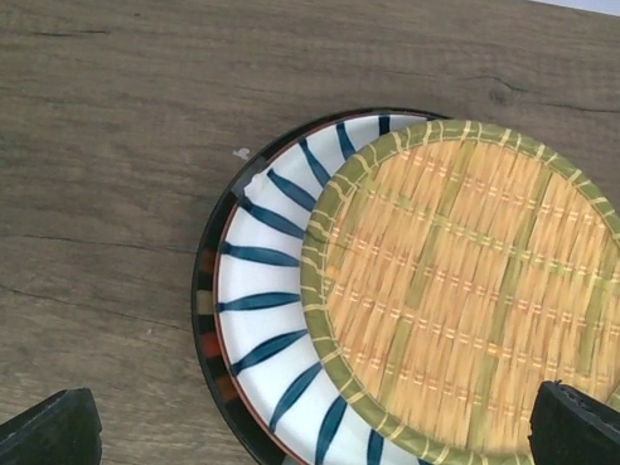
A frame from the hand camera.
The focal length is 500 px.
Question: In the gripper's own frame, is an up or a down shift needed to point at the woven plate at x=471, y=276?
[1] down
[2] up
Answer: [1] down

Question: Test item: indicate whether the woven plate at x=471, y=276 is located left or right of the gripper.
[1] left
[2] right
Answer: [2] right

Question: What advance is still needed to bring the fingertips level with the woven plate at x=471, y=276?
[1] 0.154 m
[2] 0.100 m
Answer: [1] 0.154 m

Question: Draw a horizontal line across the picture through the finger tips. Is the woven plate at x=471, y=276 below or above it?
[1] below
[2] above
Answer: [2] above

